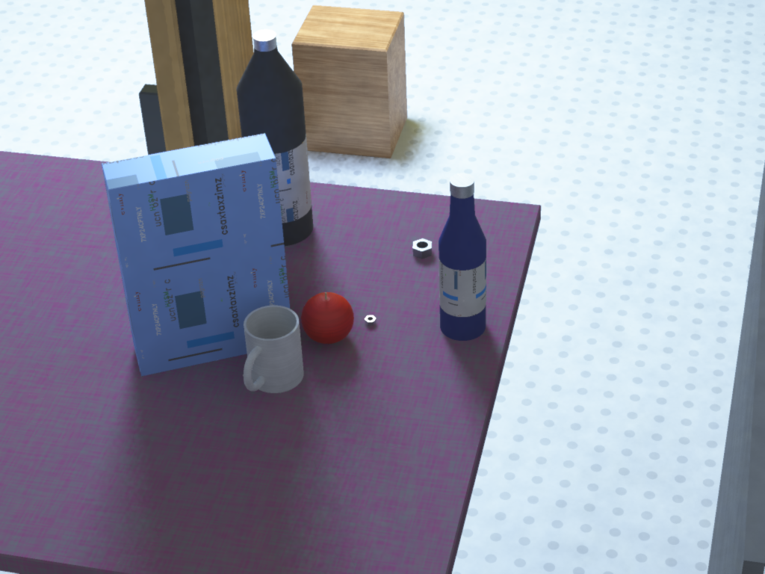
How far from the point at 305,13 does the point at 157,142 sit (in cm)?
84.6

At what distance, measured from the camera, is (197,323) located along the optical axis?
194.6 cm

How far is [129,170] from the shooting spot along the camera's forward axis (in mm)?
1823

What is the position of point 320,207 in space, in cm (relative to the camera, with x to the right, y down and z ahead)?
(-9.1, -11.6, 225.0)

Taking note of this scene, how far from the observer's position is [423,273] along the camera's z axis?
83.36 inches

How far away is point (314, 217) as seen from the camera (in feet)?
7.32

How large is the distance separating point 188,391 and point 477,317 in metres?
0.38

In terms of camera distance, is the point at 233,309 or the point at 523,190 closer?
the point at 233,309

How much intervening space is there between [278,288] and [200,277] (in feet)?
0.34

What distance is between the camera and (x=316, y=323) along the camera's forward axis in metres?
1.97

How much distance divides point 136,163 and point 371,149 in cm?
196.4

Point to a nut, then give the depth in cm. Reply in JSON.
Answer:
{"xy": [422, 248], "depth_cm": 214.0}

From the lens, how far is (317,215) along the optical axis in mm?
2234

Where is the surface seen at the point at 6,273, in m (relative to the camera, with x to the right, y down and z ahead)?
(-0.523, -0.018, 2.152)

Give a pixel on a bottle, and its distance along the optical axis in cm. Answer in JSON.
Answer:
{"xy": [283, 128], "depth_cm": 206.2}

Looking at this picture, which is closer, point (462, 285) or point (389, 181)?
point (462, 285)

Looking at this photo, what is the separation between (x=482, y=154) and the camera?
12.406 ft

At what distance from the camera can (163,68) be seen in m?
3.29

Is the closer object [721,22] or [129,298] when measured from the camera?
[129,298]
